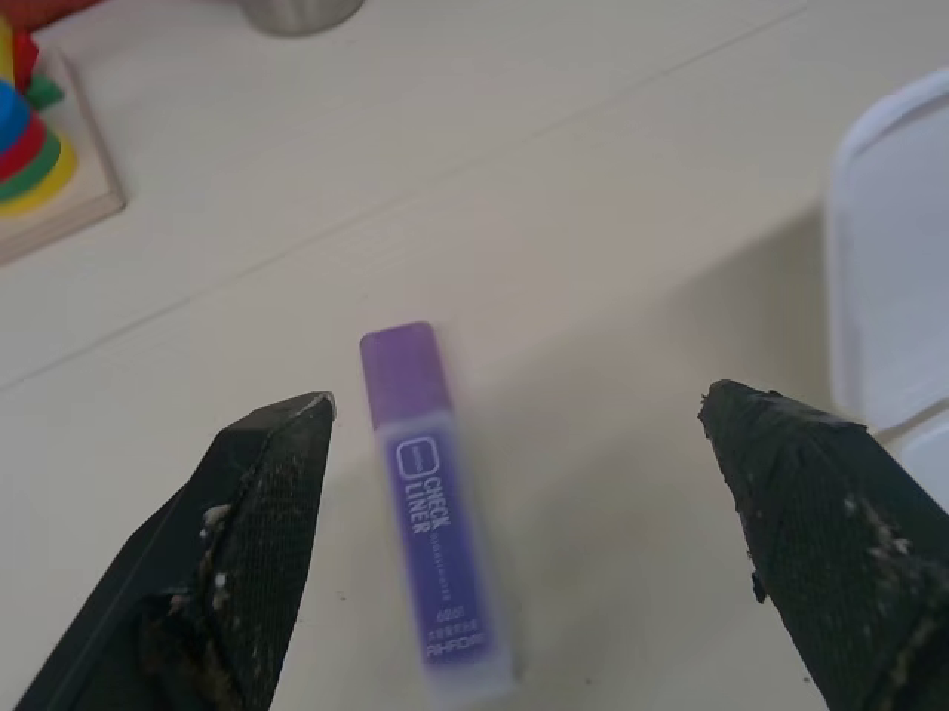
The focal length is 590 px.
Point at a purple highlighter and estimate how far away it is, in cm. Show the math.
Pixel: (432, 519)
Opposite edges: (397, 522), (469, 505)
Span in pixels = √((469 - 397)² + (522 - 505)²) = 74 px
Physical span ≈ 2.2 cm
Depth = focal length × physical span / span in pixels = 590 × 2.2 / 74 = 17.5 cm
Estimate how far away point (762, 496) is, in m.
0.08
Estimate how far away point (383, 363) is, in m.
0.20
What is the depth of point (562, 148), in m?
0.26
